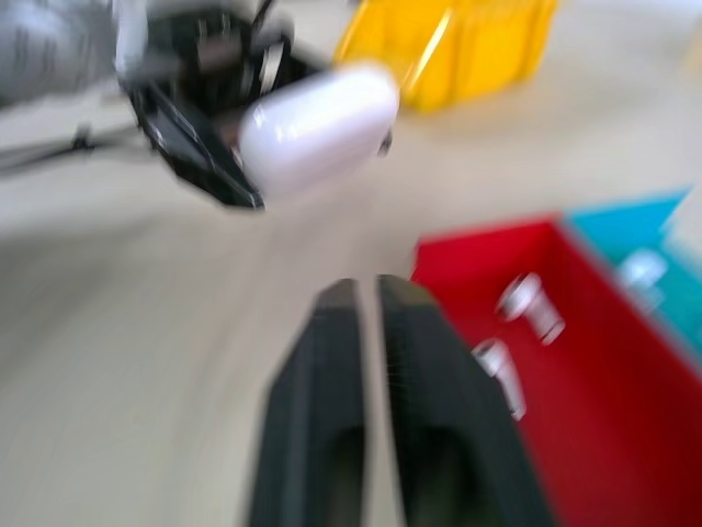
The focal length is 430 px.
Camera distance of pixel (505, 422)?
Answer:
roughly 2.4 in
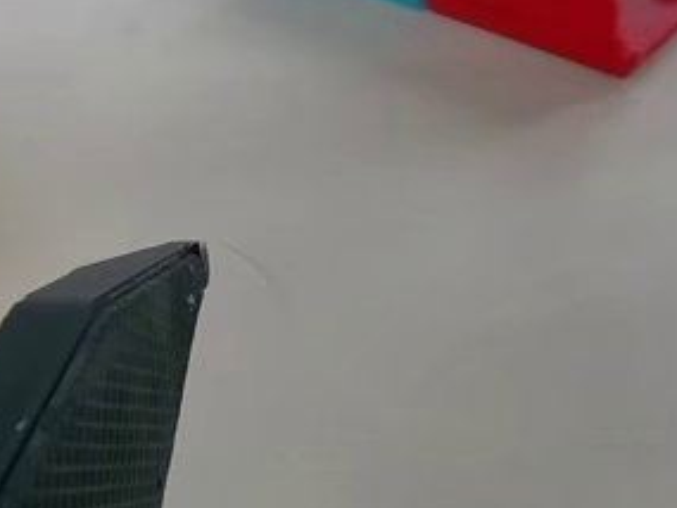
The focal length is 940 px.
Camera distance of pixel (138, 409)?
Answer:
roughly 3.3 in
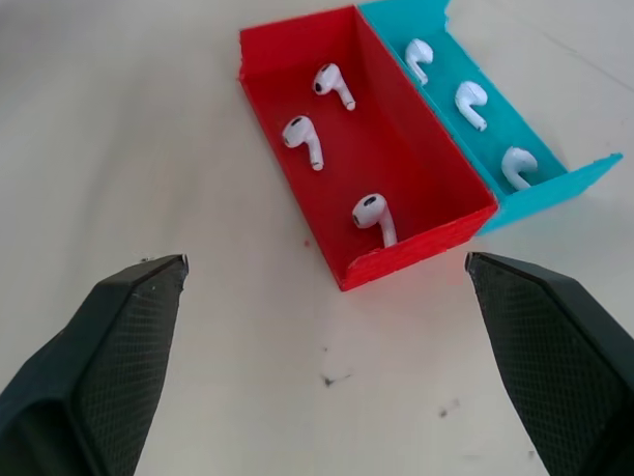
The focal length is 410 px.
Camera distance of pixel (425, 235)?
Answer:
roughly 8.1 in
